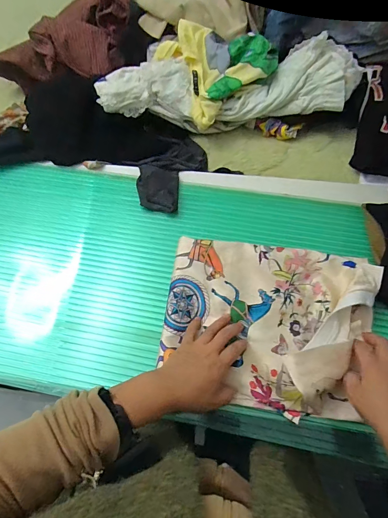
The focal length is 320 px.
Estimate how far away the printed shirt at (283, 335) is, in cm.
47.5
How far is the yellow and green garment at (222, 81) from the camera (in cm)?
71.0
